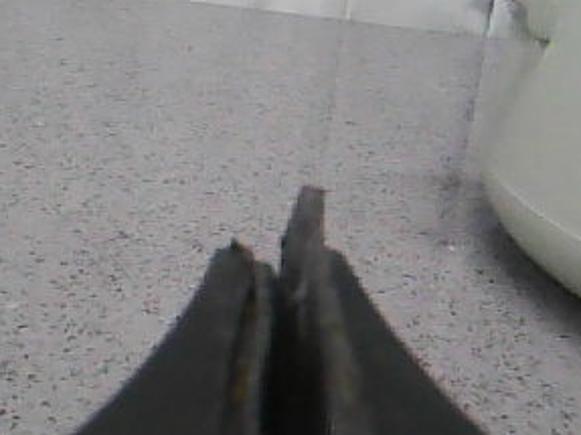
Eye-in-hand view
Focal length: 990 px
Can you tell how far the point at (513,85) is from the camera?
374 mm
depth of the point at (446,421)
83 mm
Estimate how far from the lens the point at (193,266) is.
367 mm
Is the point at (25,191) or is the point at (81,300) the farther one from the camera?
The point at (25,191)
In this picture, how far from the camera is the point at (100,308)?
333 mm
